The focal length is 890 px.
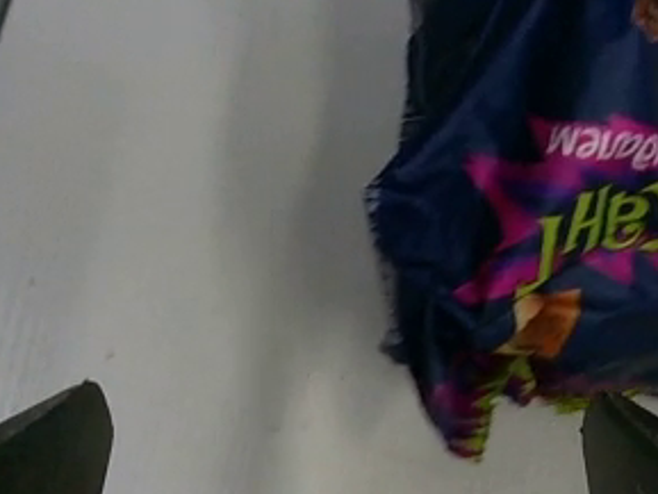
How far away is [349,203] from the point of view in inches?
13.92

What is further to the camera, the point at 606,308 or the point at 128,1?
the point at 128,1

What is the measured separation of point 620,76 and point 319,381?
15.9 cm

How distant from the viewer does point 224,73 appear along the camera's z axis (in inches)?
13.98

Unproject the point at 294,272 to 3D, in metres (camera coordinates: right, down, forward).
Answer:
(-0.013, 0.010, 0.345)

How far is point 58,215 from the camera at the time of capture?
0.334m

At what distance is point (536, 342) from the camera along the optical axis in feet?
0.848

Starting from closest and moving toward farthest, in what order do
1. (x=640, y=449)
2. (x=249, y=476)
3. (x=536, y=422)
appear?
(x=640, y=449)
(x=249, y=476)
(x=536, y=422)

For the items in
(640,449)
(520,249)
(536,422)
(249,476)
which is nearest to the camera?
(640,449)

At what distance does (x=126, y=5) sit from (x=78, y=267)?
0.103 meters

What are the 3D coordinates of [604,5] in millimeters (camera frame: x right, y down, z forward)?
(75, -65, 242)

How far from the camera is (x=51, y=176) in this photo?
0.336m

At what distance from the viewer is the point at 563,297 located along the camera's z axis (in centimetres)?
25.7

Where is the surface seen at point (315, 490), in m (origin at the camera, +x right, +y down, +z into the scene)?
(-0.005, 0.092, 0.330)

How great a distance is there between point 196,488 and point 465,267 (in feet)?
0.457

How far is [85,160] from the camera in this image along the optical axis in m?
0.340

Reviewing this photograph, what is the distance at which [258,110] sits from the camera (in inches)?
13.96

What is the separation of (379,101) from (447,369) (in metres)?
0.145

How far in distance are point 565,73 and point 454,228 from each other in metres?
0.052

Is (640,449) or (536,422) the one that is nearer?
(640,449)

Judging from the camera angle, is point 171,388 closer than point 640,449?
No

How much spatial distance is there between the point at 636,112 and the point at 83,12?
212mm

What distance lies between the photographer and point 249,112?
35.4 cm
